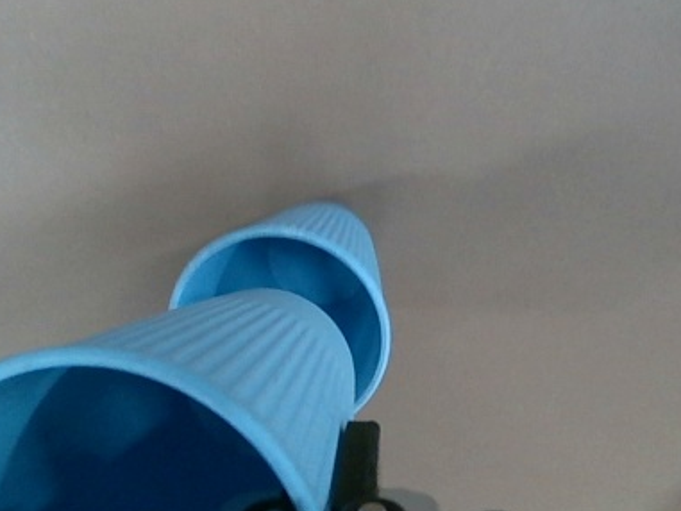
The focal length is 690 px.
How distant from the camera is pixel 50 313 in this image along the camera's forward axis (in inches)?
15.22

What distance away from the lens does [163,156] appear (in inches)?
13.88

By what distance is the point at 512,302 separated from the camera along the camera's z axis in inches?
13.89

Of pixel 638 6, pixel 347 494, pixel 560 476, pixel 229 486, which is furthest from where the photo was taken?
pixel 560 476

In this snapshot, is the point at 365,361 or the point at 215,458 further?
the point at 365,361

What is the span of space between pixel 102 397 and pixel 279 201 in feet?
0.581

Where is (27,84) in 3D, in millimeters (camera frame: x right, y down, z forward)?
(-156, -86, 351)

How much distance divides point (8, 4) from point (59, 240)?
12.1 centimetres

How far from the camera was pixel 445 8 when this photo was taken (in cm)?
31.4

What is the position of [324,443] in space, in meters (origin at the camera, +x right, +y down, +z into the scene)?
(-0.003, 0.038, 0.143)

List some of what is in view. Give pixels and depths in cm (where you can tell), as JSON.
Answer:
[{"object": "held cup", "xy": [115, 461], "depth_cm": 19.2}, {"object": "standing cup", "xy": [295, 284]}]

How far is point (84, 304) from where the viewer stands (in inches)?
15.06

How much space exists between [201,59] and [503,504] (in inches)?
11.31

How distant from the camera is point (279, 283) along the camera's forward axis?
0.351m

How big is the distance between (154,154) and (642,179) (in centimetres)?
24.2

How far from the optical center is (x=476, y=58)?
12.55 inches

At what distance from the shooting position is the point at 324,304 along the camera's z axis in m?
0.352
